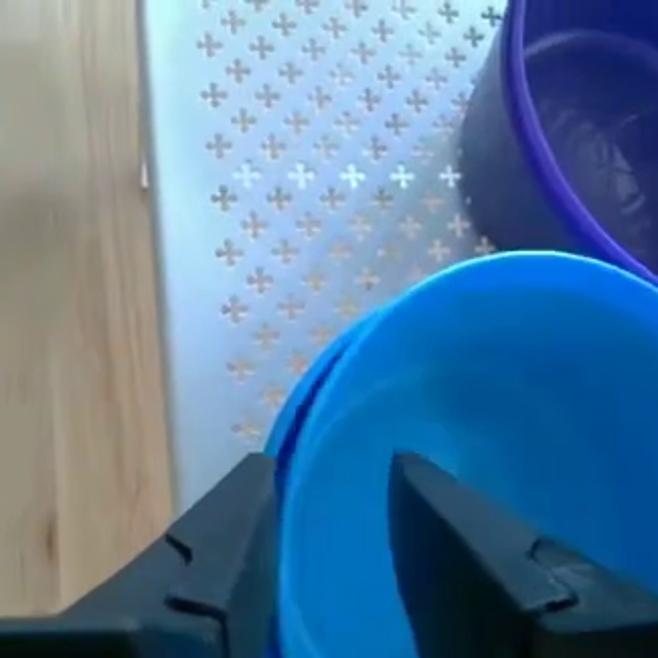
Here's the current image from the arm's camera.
Operator: I need to center on the blue mini bowl at (547,505). Shift left or right?
Robot: Right
Operator: Check the wrist cam and decide if the hand goes up or down to aim at the blue mini bowl at (547,505).
Robot: Down
Operator: gripper pushed 2.6 centimetres where it points... still short of the blue mini bowl at (547,505)? Answer yes or no.
Robot: Yes
